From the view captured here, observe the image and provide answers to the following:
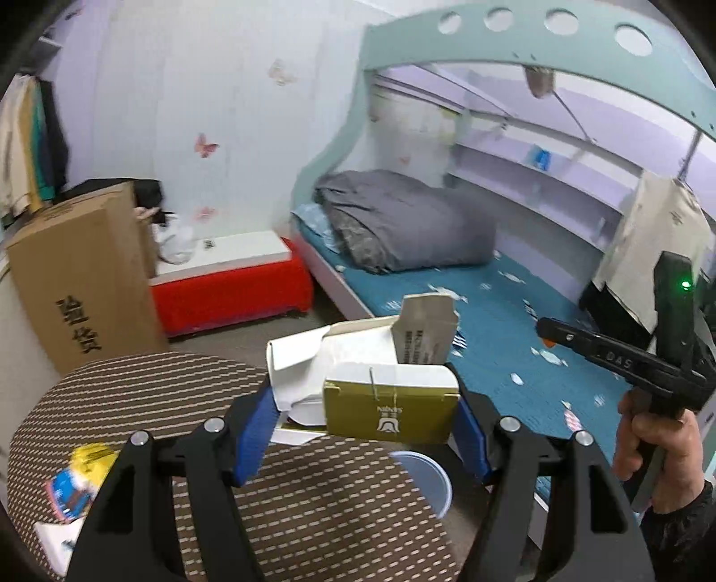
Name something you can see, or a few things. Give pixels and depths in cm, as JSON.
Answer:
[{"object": "round dotted table", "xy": [147, 403], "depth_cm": 24.2}, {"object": "pale blue bucket", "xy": [429, 479], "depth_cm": 66.5}]

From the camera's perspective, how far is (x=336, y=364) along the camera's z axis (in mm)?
95

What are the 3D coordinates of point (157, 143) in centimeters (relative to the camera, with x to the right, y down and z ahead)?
(-95.7, -73.4, 87.3)

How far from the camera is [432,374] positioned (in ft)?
0.294

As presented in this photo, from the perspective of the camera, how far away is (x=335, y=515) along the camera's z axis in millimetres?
198

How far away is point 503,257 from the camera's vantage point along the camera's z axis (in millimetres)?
1594

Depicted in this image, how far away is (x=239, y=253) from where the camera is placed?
120.3 centimetres

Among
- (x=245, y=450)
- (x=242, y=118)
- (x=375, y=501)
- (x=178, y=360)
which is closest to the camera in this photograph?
(x=245, y=450)

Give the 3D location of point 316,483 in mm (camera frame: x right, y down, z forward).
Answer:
(-43, 182, 223)

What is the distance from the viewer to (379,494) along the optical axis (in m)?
0.222

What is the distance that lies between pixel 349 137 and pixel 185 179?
3.001 ft

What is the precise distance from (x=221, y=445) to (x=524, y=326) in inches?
47.05

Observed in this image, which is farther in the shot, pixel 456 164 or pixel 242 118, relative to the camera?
pixel 456 164

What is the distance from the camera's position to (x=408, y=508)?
21.1cm

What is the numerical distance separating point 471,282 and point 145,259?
1485mm

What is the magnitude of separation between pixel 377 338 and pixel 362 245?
39.35 inches

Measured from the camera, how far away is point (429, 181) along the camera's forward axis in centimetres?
183.0

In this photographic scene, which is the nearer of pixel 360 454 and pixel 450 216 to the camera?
pixel 360 454
